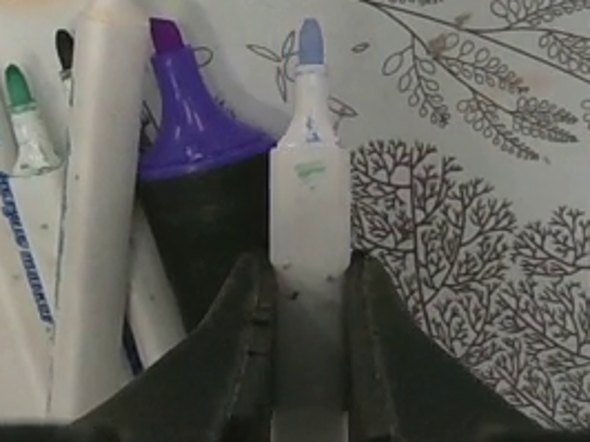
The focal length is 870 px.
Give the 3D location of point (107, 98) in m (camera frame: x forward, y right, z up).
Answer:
(0.146, -0.031, 0.020)

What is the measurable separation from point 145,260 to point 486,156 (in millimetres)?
67

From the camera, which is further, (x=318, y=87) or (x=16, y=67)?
(x=16, y=67)

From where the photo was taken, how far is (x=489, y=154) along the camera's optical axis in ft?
0.54

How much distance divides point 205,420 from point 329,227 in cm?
5.9

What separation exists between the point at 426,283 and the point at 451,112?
35 mm

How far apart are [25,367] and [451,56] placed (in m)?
0.10

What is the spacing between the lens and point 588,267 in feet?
0.55

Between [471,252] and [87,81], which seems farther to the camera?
[471,252]

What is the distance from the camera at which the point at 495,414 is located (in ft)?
0.28

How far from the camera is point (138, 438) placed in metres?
0.08

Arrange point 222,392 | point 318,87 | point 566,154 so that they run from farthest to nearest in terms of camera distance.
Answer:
point 566,154, point 318,87, point 222,392

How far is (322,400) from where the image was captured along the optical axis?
0.14m

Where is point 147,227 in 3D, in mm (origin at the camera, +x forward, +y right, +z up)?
(163, -27, -1)

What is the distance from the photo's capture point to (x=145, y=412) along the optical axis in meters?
0.08

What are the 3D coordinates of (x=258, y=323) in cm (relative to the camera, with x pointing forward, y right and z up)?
(11.1, -0.5, -1.3)

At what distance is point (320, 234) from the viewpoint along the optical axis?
0.448 feet

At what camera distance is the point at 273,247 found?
0.452 feet

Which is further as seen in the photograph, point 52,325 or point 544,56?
point 52,325

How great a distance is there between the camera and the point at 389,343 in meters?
0.10

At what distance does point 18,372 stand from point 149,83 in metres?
0.07

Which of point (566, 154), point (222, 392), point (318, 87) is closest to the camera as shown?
point (222, 392)

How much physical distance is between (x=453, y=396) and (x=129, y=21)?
0.288 ft
